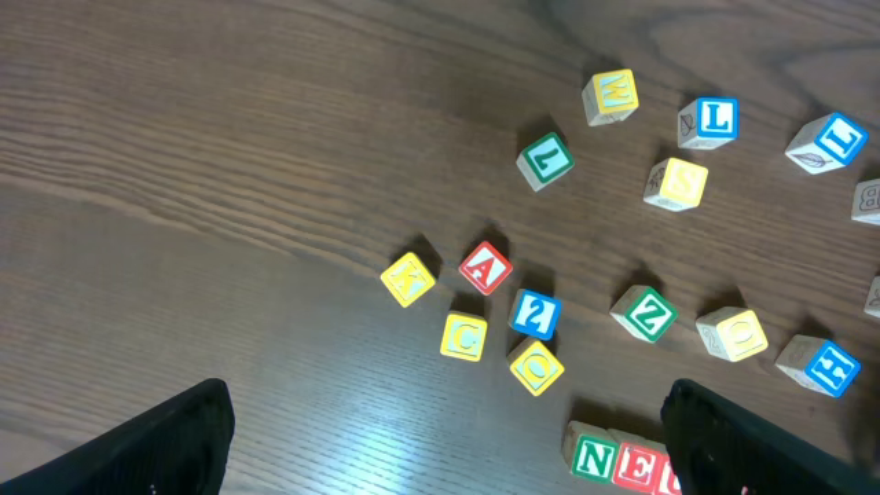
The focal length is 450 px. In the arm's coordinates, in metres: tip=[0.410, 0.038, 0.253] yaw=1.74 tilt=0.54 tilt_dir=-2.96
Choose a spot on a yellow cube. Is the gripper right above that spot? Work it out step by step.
Yellow cube: pixel (407, 279)
Going straight down, the gripper lands at: (442, 319)
Gap right in the image ≈ -0.026 m
Gap up in the image ≈ 0.030 m
Image right, in the arm's axes = (cos(yaw), sin(yaw)) = (cos(1.74), sin(1.74)) = (-0.168, 0.986)
Image up, in the arm's axes = (-sin(yaw), cos(yaw)) = (-0.986, -0.168)
Move = gap right × image right + gap up × image up = -0.026 × (-0.168, 0.986) + 0.030 × (-0.986, -0.168) = (-0.025, -0.031) m
Target = tip + move = (0.410, 0.038) + (-0.025, -0.031) = (0.385, 0.007) m
Length of the move = √((-0.025)² + (-0.031)²) = 0.040 m
Lined up (within 0.02 m)? 0.040 ≥ 0.02, so no
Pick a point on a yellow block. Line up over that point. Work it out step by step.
Yellow block: pixel (536, 369)
Going straight down, the gripper lands at: (442, 319)
Gap right in the image ≈ 0.068 m
Gap up in the image ≈ -0.033 m
Image right, in the arm's axes = (cos(yaw), sin(yaw)) = (cos(1.74), sin(1.74)) = (-0.168, 0.986)
Image up, in the arm's axes = (-sin(yaw), cos(yaw)) = (-0.986, -0.168)
Move = gap right × image right + gap up × image up = 0.068 × (-0.168, 0.986) + (-0.033) × (-0.986, -0.168) = (0.021, 0.073) m
Target = tip + move = (0.410, 0.038) + (0.021, 0.073) = (0.431, 0.111) m
Length of the move = √(0.021² + 0.073²) = 0.076 m
Already lined up (within 0.02 m)? 0.076 ≥ 0.02, so no
